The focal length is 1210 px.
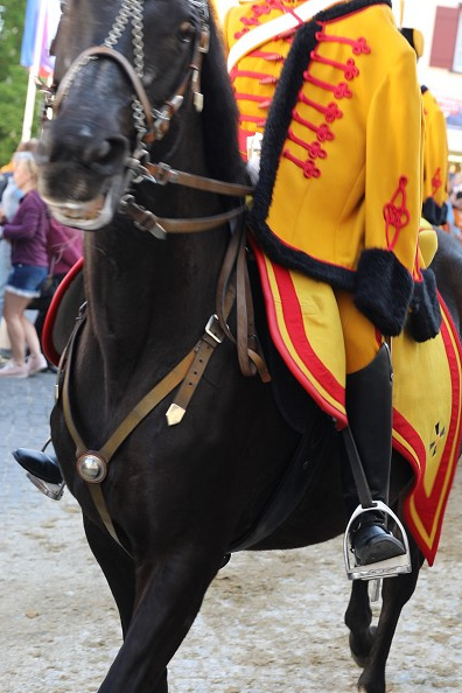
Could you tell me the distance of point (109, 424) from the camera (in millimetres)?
3114

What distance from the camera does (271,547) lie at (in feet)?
12.5

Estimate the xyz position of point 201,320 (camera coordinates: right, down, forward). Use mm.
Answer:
(-76, -68, 3121)

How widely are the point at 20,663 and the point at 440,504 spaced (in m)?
1.84

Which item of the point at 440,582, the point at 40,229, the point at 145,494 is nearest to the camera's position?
the point at 145,494

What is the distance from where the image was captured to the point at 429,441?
4.13 metres

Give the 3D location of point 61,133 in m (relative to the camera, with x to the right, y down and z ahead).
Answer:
(-0.34, -0.42, 2.43)

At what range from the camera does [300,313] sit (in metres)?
3.26

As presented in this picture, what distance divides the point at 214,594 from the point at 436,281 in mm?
2091

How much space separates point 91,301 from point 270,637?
2.73m

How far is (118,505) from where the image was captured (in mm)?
3103

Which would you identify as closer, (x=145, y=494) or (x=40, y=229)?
(x=145, y=494)

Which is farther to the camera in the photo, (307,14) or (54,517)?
(54,517)

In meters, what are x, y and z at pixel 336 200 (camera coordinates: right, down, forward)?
(0.30, -0.42, 3.44)

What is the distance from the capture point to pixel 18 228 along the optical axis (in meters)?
10.9

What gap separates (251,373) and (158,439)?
309mm

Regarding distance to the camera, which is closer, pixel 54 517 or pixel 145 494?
pixel 145 494

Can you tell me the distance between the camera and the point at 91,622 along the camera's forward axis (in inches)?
214

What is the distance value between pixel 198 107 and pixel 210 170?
0.75 ft

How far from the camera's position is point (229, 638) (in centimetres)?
532

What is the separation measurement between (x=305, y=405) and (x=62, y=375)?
2.21 ft

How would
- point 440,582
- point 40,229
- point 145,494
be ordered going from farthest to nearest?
point 40,229 > point 440,582 > point 145,494

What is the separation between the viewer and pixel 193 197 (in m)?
3.08
